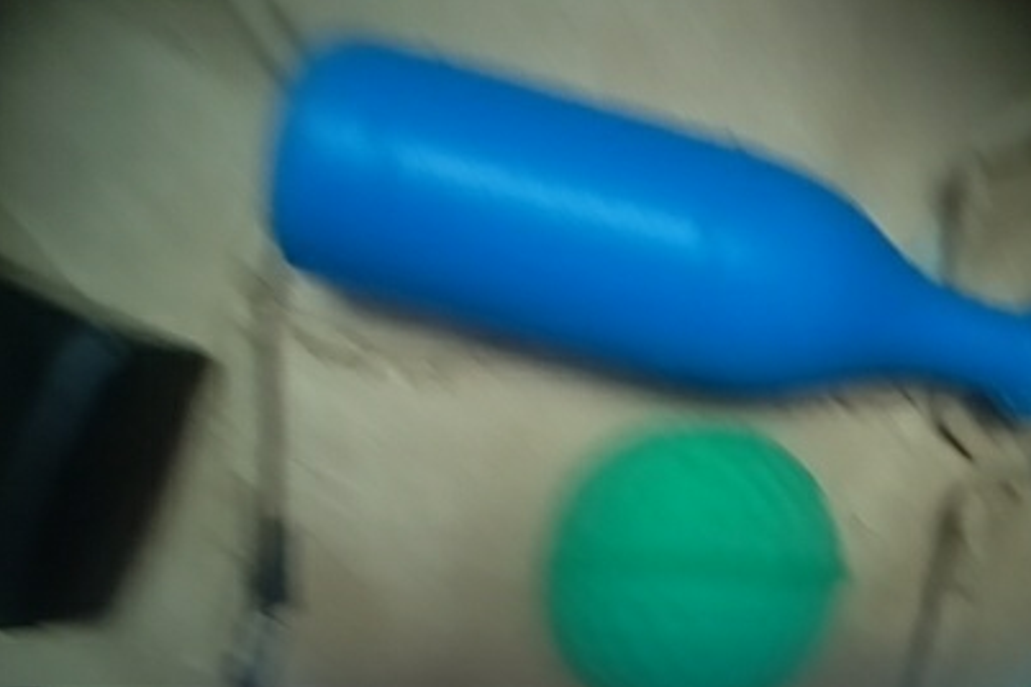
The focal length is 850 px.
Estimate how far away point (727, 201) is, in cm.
10.8
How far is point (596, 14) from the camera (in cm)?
12.9
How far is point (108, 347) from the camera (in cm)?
10.2
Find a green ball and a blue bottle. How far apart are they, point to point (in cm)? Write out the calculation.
Green ball: at (693, 560), depth ~ 10.1 cm
Blue bottle: at (493, 206), depth ~ 10.5 cm
Offset in the image plane ~ 5.0 cm
Depth offset = 10.5 - 10.1 = 0.4 cm
Straight-line distance = sqrt(offset in the image plane**2 + depth offset**2) = sqrt(5.0**2 + 0.4**2) = 5.0 cm
